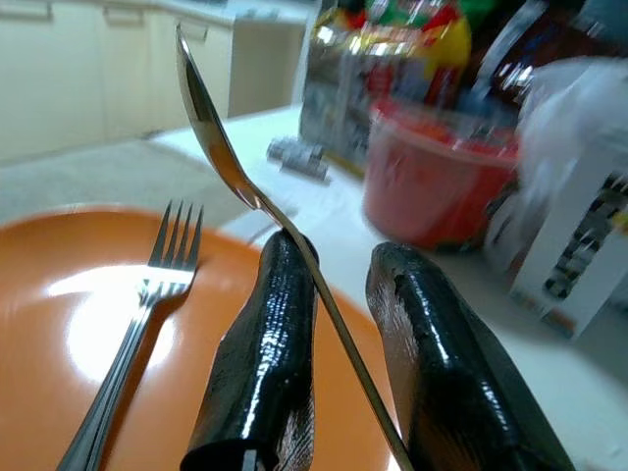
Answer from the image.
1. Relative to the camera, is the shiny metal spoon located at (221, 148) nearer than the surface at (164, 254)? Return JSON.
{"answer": true}
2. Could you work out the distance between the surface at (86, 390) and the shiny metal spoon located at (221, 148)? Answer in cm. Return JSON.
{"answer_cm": 10.8}
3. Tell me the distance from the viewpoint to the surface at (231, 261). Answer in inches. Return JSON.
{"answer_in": 8.7}
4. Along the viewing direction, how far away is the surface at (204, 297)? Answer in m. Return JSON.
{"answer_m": 0.197}
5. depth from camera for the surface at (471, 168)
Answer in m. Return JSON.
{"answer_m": 0.246}
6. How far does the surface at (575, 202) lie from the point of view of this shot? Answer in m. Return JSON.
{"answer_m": 0.206}
